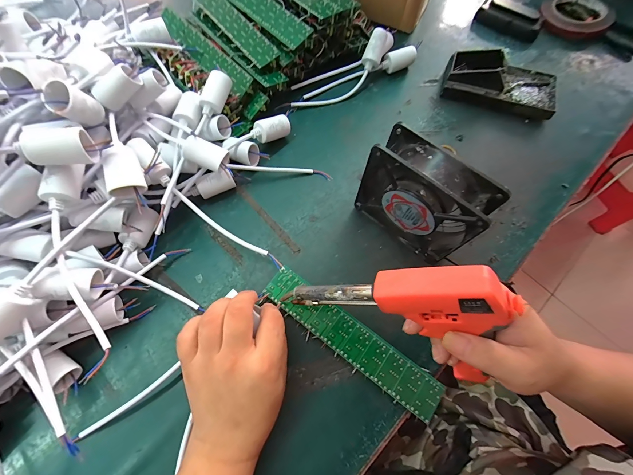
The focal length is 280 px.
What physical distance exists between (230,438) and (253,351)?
68 millimetres

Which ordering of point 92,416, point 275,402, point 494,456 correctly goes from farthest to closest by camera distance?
point 494,456 → point 92,416 → point 275,402

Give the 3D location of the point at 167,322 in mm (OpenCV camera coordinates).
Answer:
(-162, 93, 303)

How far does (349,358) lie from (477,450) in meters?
0.206

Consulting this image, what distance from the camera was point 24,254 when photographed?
0.828ft

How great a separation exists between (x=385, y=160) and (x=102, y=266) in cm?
29.4

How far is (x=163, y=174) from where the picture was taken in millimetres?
302

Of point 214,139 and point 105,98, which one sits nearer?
point 105,98

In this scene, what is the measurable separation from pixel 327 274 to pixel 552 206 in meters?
0.310

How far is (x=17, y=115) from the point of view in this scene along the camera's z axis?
24.9 centimetres

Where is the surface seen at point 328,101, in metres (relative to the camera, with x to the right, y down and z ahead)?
(0.018, -0.206, 0.423)

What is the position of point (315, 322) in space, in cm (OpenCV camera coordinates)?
(-0.1, 8.9, 29.1)

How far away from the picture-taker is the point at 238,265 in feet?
1.074

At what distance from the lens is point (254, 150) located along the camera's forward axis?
0.357 meters

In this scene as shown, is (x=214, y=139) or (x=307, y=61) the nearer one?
(x=214, y=139)

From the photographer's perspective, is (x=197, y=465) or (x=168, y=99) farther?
(x=168, y=99)

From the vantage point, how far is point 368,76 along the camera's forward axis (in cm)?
42.6

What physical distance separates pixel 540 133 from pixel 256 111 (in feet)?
1.354

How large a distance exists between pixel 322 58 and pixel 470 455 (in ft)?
1.853

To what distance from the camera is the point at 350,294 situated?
0.771ft

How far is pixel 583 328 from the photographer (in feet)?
3.448

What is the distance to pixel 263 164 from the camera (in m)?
0.381

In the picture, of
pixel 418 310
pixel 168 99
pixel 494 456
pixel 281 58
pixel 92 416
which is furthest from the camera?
pixel 281 58
